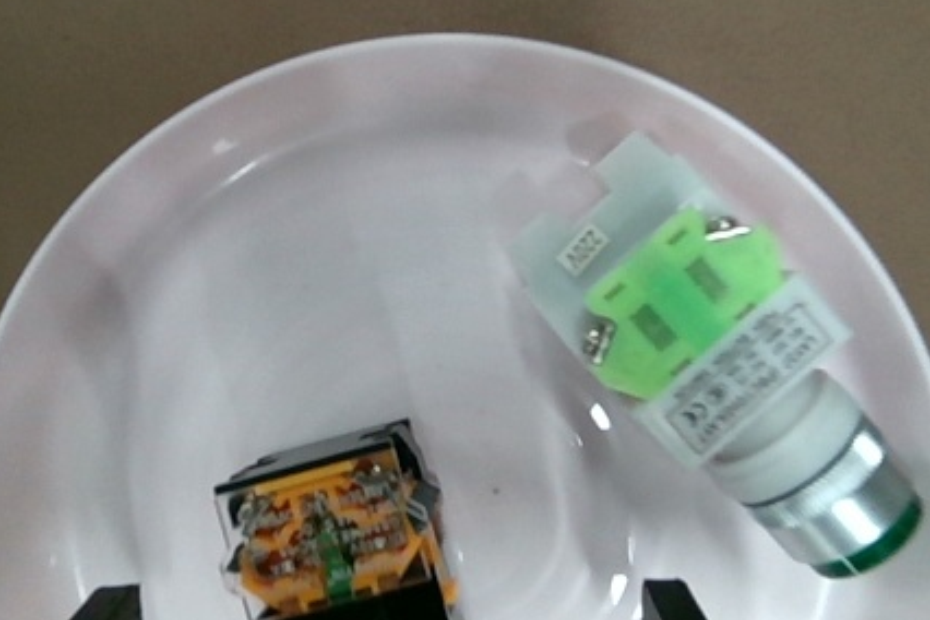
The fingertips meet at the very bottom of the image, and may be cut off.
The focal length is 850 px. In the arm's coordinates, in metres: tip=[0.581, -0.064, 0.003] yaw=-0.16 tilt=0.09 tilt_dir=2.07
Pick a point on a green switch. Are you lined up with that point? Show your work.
Green switch: at (717, 359)
Spot straight below the gripper: (392, 597)
Error right in the image ≈ 0.057 m
Error up in the image ≈ 0.049 m
Image right, in the arm's axes = (cos(yaw), sin(yaw)) = (cos(-0.16), sin(-0.16)) = (0.987, -0.159)
Image up, in the arm's axes = (-sin(yaw), cos(yaw)) = (0.159, 0.987)
Move = error right * image right + error up * image up = 0.057 * (0.987, -0.159) + 0.049 * (0.159, 0.987) = (0.064, 0.039) m
Target = tip + move = (0.581, -0.064) + (0.064, 0.039) = (0.645, -0.025) m
Length of the move = sqrt(0.064^2 + 0.039^2) = 0.075 m
Lined up (within 0.02 m)? 0.075 >= 0.02, so no
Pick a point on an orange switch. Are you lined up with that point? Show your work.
Orange switch: at (339, 577)
Spot straight below the gripper: (392, 597)
Error right in the image ≈ -0.007 m
Error up in the image ≈ 0.012 m
Image right, in the arm's axes = (cos(yaw), sin(yaw)) = (cos(-0.16), sin(-0.16)) = (0.987, -0.159)
Image up, in the arm's axes = (-sin(yaw), cos(yaw)) = (0.159, 0.987)
Move = error right * image right + error up * image up = -0.007 * (0.987, -0.159) + 0.012 * (0.159, 0.987) = (-0.005, 0.013) m
Target = tip + move = (0.581, -0.064) + (-0.005, 0.013) = (0.576, -0.051) m
Length of the move = sqrt((-0.005)^2 + 0.013^2) = 0.014 m
Lined up (within 0.02 m)? 0.014 < 0.02, so yes
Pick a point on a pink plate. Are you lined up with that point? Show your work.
Pink plate: at (140, 245)
Spot straight below the gripper: (392, 597)
Error right in the image ≈ -0.048 m
Error up in the image ≈ 0.069 m
Image right, in the arm's axes = (cos(yaw), sin(yaw)) = (cos(-0.16), sin(-0.16)) = (0.987, -0.159)
Image up, in the arm's axes = (-sin(yaw), cos(yaw)) = (0.159, 0.987)
Move = error right * image right + error up * image up = -0.048 * (0.987, -0.159) + 0.069 * (0.159, 0.987) = (-0.036, 0.076) m
Target = tip + move = (0.581, -0.064) + (-0.036, 0.076) = (0.545, 0.012) m
Length of the move = sqrt((-0.036)^2 + 0.076^2) = 0.084 m
Lined up (within 0.02 m)? 0.084 >= 0.02, so no
